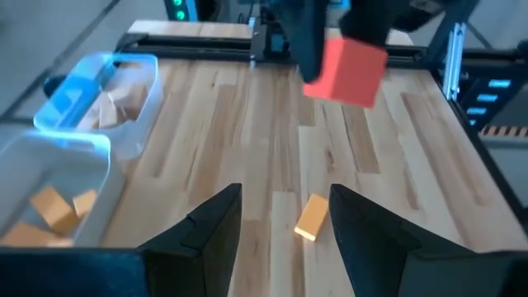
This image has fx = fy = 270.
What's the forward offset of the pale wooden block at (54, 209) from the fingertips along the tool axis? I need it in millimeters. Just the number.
205
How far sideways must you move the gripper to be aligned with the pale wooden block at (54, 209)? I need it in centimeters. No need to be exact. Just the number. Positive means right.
-29
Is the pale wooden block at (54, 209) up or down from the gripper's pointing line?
down
